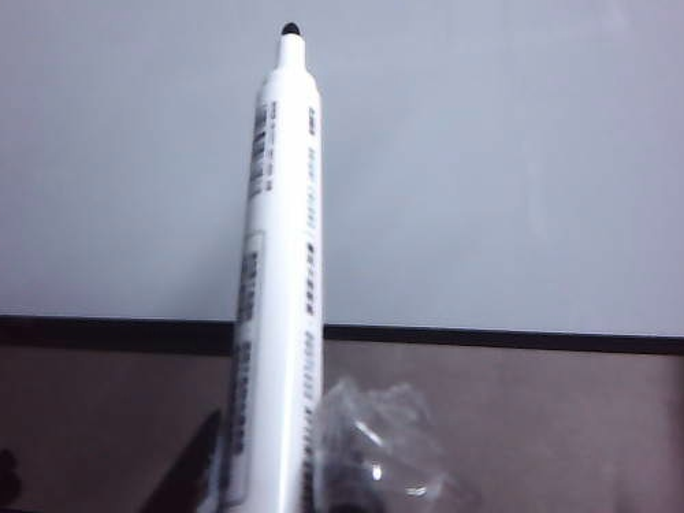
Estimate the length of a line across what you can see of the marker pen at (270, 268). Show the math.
Actual size ≈ 1.4 cm
Endpoints: (242, 266), (320, 272)
Size in the image = √((320 − 242)² + (272 − 266)²) = 78 px
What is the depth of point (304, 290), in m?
0.10
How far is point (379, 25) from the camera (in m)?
0.38
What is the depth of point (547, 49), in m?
0.36
